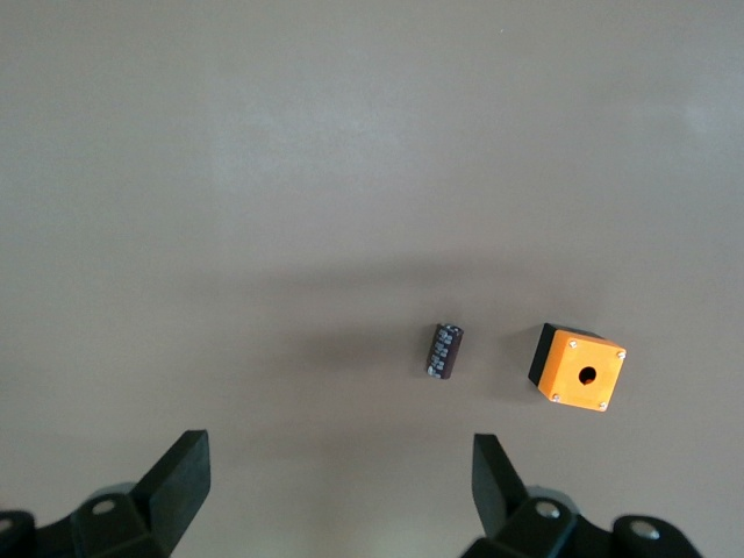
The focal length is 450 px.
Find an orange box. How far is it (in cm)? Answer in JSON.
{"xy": [577, 369], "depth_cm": 51.2}
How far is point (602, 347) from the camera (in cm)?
50.9
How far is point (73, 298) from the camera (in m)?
0.517
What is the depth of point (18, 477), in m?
0.555
